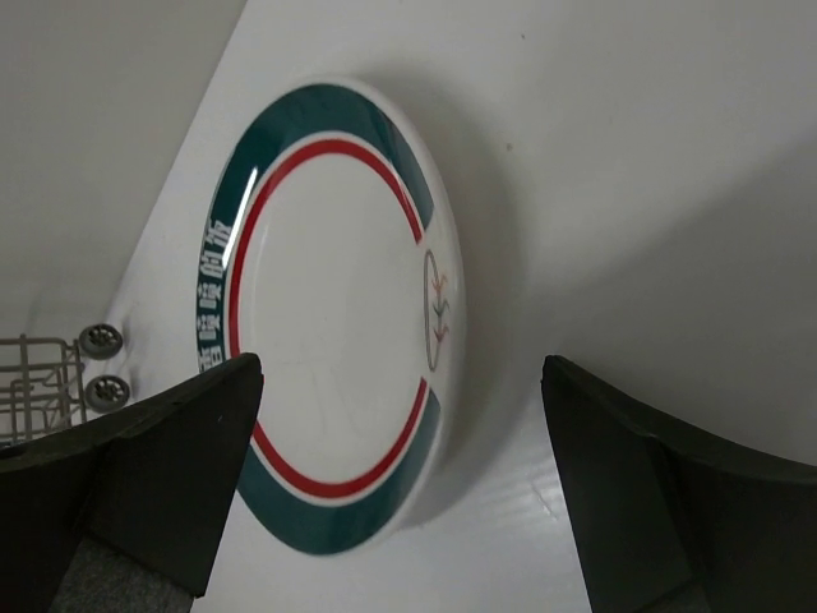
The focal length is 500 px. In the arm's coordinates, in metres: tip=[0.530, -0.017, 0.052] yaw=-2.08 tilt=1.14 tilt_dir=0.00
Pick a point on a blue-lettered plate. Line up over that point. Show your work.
Blue-lettered plate: pixel (329, 264)
Going straight down, the gripper lands at: (443, 364)
Gap right in the image ≈ -0.074 m
Gap up in the image ≈ 0.039 m
Image right, in the arm's axes = (cos(yaw), sin(yaw)) = (cos(-2.08), sin(-2.08)) = (-0.487, -0.873)
Image up, in the arm's axes = (-sin(yaw), cos(yaw)) = (0.873, -0.487)
Move = gap right * image right + gap up * image up = -0.074 * (-0.487, -0.873) + 0.039 * (0.873, -0.487) = (0.070, 0.046) m
Goal = tip + move = (0.530, -0.017) + (0.070, 0.046) = (0.600, 0.029) m
Length of the move = sqrt(0.070^2 + 0.046^2) = 0.084 m
Lined up already (within 0.02 m)? 0.084 >= 0.02, so no
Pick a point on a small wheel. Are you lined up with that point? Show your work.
Small wheel: pixel (100, 341)
Going straight down, the gripper lands at: (443, 364)
Gap right in the image ≈ -0.417 m
Gap up in the image ≈ -0.004 m
Image right, in the arm's axes = (cos(yaw), sin(yaw)) = (cos(-2.08), sin(-2.08)) = (-0.487, -0.873)
Image up, in the arm's axes = (-sin(yaw), cos(yaw)) = (0.873, -0.487)
Move = gap right * image right + gap up * image up = -0.417 * (-0.487, -0.873) + (-0.004) * (0.873, -0.487) = (0.200, 0.366) m
Goal = tip + move = (0.530, -0.017) + (0.200, 0.366) = (0.730, 0.349) m
Length of the move = sqrt(0.200^2 + 0.366^2) = 0.417 m
Lined up (within 0.02 m)? 0.417 >= 0.02, so no
